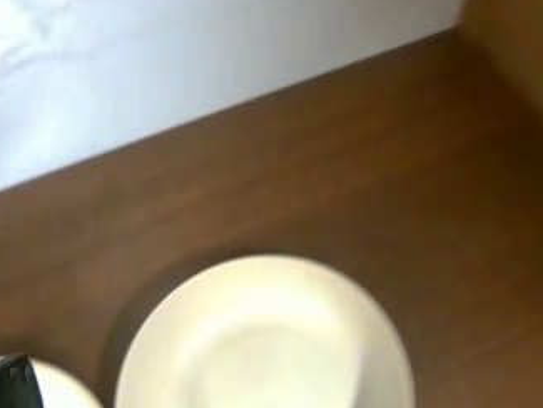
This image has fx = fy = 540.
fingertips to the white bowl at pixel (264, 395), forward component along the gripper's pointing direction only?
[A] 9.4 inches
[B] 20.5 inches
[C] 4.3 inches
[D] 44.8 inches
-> A
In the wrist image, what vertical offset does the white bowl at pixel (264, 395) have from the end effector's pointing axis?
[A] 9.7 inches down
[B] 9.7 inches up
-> A
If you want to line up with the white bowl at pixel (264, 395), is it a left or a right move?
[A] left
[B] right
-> A
